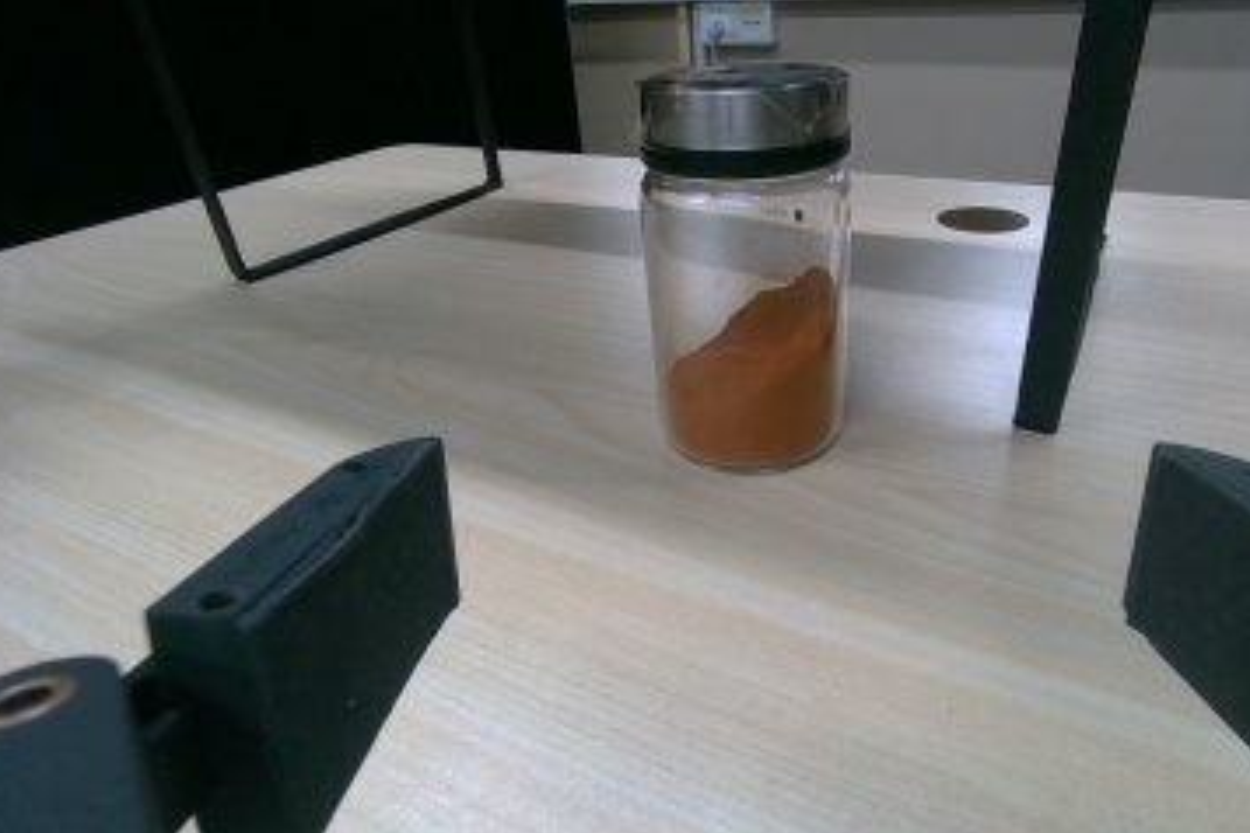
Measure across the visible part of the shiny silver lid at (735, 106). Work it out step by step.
Real size ≈ 5.5 cm
Edge pixels: (642, 106), (845, 106)
Size in pixels = 845 − 642 = 203 px
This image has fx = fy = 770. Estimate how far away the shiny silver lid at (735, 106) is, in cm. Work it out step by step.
Distance = focal length × real size ÷ size in pixels = 770 × 5.5 ÷ 203 = 20.9 cm
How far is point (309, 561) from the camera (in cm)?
6.6
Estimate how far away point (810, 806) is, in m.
0.152
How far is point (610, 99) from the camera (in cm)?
184.0
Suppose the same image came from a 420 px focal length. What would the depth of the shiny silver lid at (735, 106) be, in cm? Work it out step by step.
Distance = focal length × real size ÷ size in pixels = 420 × 5.5 ÷ 203 = 11.4 cm
